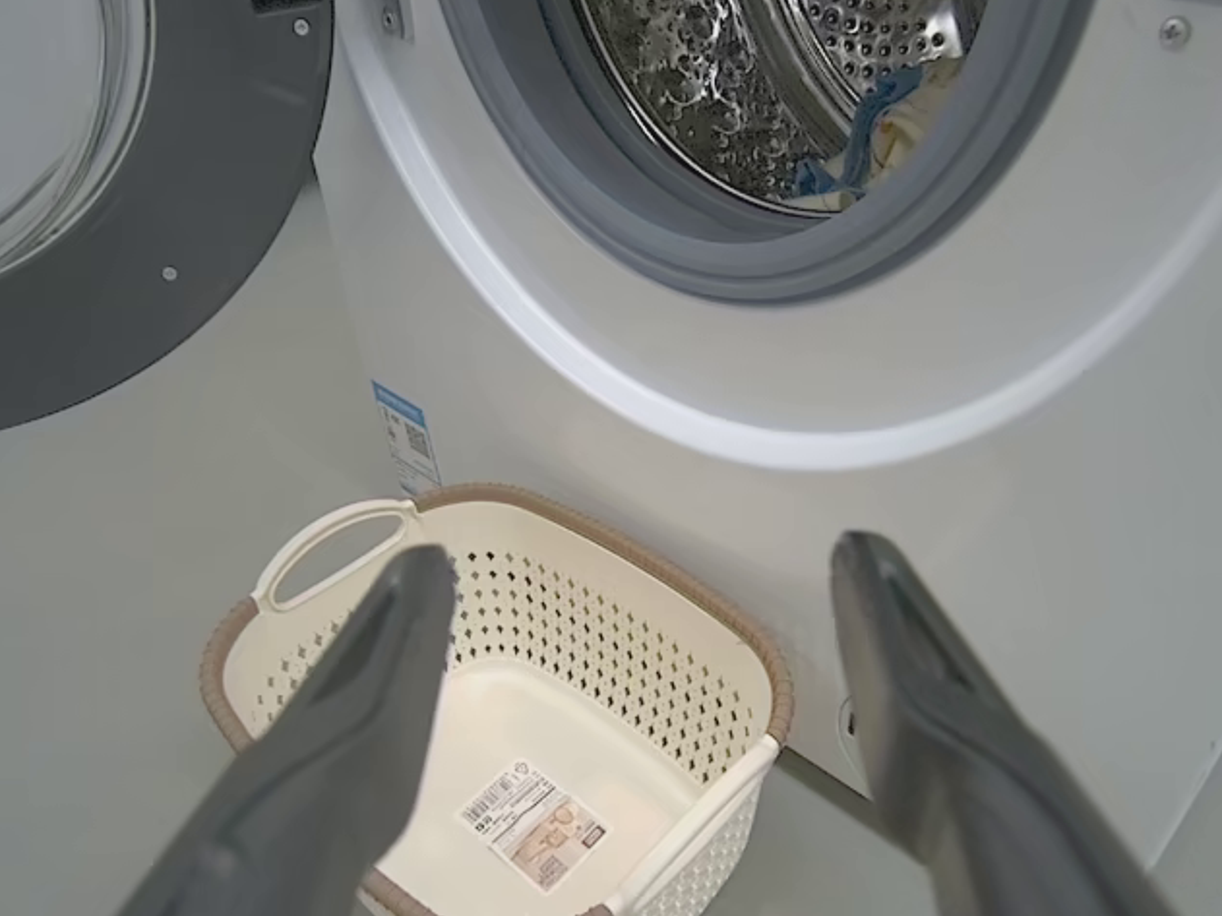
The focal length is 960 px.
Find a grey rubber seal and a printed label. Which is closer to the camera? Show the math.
Grey rubber seal: pixel (731, 250), depth: about 44.6 cm
Printed label: pixel (533, 822), depth: about 57.1 cm
Compare the depths: 44.6 < 57.1
Answer: grey rubber seal
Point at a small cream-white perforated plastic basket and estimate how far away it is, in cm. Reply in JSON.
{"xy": [618, 696], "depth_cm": 61.4}
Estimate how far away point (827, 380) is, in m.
0.443
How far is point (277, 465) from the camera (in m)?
0.881
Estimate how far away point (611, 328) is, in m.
0.531
